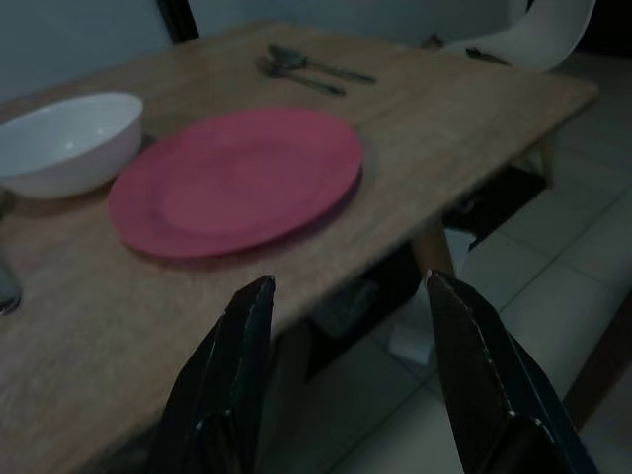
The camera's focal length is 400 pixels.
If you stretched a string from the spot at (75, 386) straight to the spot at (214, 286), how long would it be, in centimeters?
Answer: Straight line: 9.2cm.
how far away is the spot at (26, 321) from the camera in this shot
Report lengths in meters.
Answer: 0.265m or so.
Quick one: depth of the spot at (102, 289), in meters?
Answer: Roughly 0.273m from the viewpoint.
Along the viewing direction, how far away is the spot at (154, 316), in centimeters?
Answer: I'd estimate 24.6cm.
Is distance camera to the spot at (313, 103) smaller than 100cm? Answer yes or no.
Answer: yes
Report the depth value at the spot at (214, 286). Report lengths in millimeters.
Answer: The spot at (214, 286) sits about 255mm away.
